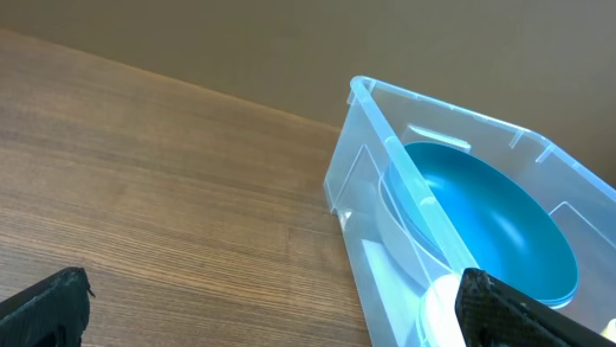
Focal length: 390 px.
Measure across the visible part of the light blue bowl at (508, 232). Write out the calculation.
Real size ~ 20.0 cm
Opposite edges: (440, 145), (564, 305)
Size in pixels = sqrt((564 - 440)**2 + (305 - 145)**2) = 202 px
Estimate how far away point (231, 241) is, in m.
0.346
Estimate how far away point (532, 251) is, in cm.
40.4
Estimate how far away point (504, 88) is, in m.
0.609
